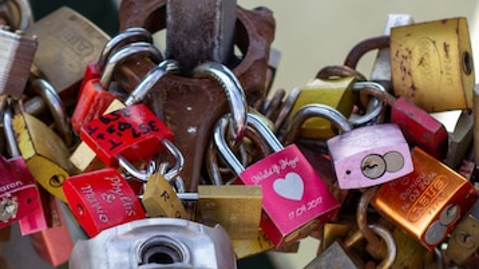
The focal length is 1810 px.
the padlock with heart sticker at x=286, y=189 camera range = 32 inches
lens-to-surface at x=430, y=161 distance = 33 inches
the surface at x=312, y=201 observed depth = 33 inches
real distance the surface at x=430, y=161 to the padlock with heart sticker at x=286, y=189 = 3 inches
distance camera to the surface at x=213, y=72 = 33 inches
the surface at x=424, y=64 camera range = 33 inches
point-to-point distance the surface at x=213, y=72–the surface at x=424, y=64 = 4 inches
